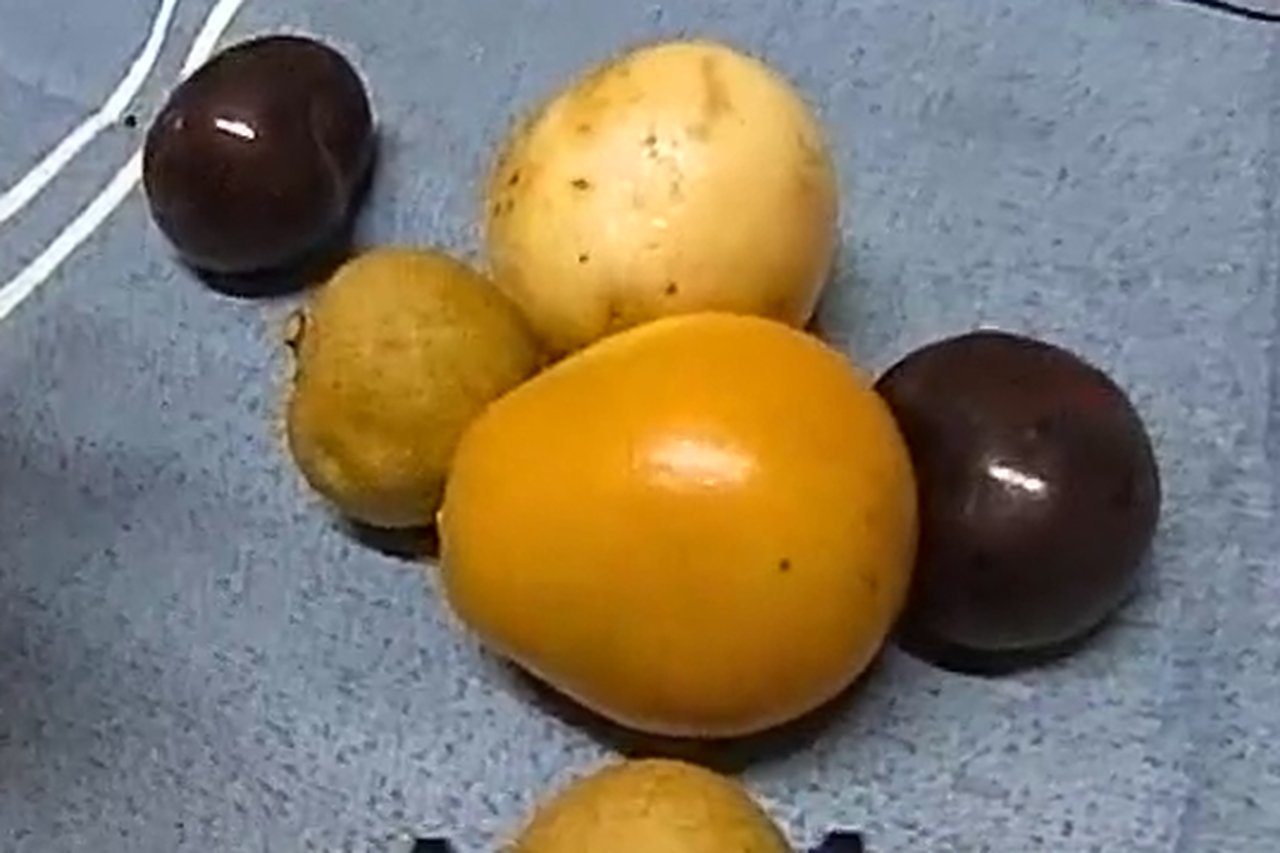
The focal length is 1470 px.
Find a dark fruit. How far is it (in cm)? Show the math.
Pixel: (1033, 456)
Edges: (1011, 334), (1038, 657)
Apparent size = sqrt((1038 - 1011)^2 + (657 - 334)^2) = 324 px
Actual size: about 3.1 cm
Depth = focal length * actual size / apparent size = 1470 * 3.1 / 324 = 14.1 cm
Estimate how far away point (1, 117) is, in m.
0.200
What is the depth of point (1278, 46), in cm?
18.6
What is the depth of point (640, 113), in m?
0.144
